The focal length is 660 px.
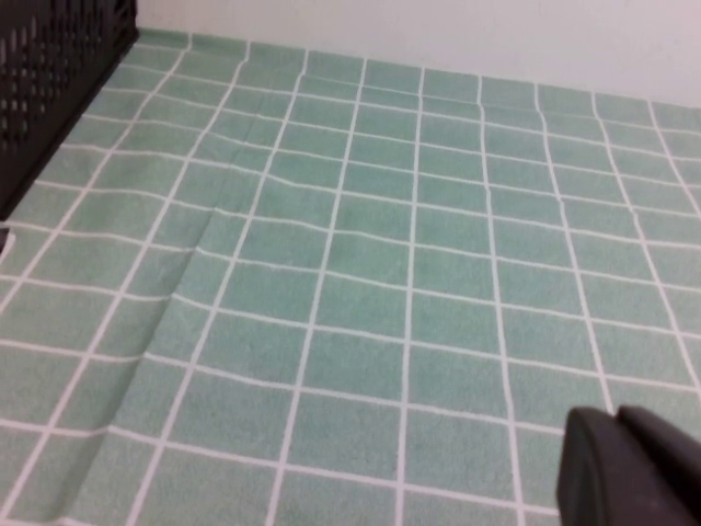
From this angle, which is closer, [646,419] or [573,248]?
[646,419]

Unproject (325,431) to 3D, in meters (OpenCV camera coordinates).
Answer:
(-0.007, 0.067, 0.278)

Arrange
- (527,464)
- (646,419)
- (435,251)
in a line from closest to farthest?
(646,419) < (527,464) < (435,251)

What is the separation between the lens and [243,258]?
34.9 cm

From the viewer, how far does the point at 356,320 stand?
1.069ft

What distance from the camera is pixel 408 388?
0.30 m

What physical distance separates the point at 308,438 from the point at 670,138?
0.38 metres

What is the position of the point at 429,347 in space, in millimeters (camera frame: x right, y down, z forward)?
(42, 37, 319)

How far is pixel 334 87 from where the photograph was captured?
493 mm

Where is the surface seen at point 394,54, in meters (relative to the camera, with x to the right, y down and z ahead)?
(0.042, -0.173, 0.528)

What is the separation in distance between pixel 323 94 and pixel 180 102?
0.335ft

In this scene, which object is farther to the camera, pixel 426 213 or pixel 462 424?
pixel 426 213

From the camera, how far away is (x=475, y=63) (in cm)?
52.7

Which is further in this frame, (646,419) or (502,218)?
(502,218)

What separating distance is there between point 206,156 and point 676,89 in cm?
37.6

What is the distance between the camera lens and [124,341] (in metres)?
0.30

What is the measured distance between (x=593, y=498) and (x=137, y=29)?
0.52 m

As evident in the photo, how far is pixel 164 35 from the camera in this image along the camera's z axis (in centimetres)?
51.9

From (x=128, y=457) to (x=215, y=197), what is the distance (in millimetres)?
170

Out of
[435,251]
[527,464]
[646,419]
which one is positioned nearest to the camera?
[646,419]

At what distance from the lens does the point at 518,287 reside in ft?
1.18

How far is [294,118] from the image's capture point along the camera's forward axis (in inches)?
17.95

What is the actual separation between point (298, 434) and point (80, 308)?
0.12m
